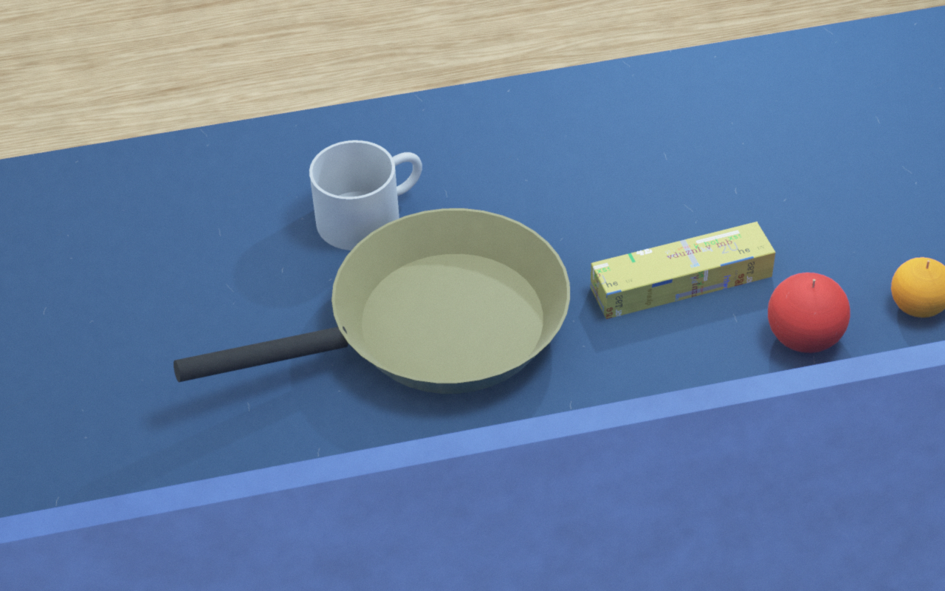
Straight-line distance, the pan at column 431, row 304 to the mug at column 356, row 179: 0.6 feet.
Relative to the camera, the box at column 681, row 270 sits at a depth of 5.8 feet.
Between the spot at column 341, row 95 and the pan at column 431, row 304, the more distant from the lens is the spot at column 341, row 95.
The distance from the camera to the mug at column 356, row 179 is 6.3 feet.
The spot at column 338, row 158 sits 6.2 feet from the camera.
